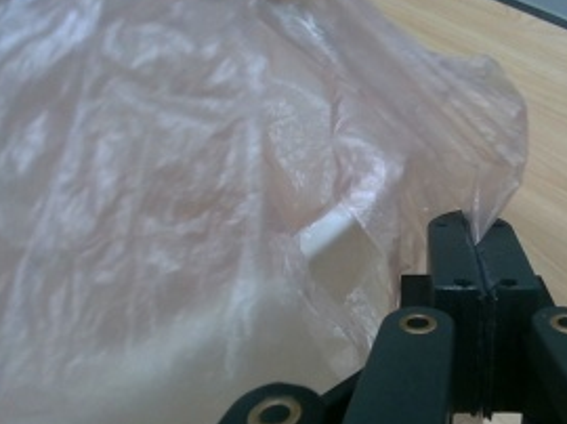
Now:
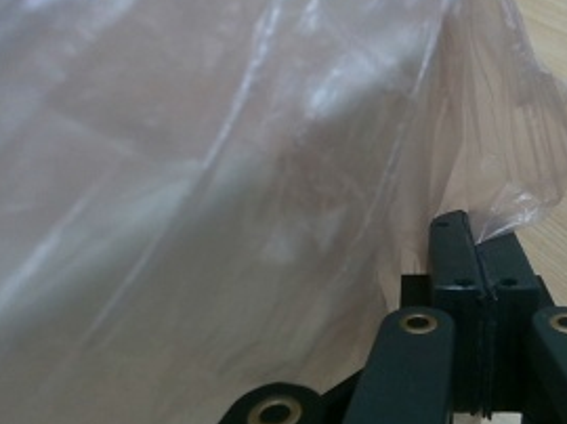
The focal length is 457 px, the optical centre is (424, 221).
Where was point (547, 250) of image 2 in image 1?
hidden
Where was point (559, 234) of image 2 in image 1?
hidden
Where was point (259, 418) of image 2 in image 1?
on the gripper
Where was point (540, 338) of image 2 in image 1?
on the gripper
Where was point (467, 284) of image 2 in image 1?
on the gripper
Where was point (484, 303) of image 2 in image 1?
on the gripper
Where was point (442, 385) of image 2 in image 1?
on the gripper
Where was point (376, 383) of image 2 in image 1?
on the gripper
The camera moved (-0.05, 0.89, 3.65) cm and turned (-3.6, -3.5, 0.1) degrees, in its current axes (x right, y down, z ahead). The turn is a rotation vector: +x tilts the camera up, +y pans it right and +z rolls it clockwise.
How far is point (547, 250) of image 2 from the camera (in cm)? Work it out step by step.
Match in image 1: hidden, so can't triangulate
Depth ≈ 22.3 cm
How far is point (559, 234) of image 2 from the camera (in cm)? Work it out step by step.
Match in image 1: hidden, so can't triangulate
Depth ≈ 22.9 cm
